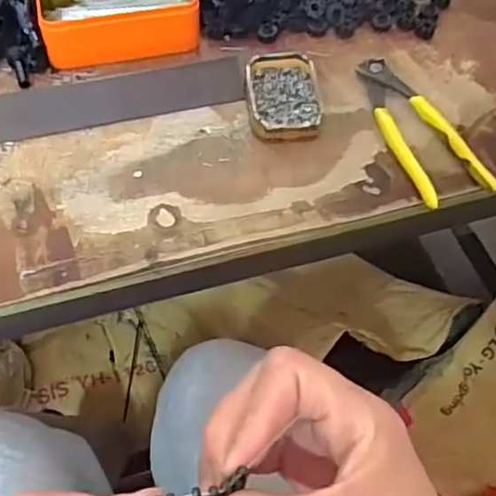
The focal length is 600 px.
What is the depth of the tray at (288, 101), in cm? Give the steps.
Endpoints: (283, 51), (283, 140)
Actual size: about 7.7 cm
Size in the image = 140 - 51 = 89 px
Depth = focal length * actual size / size in the image = 600 * 7.7 / 89 = 51.9 cm
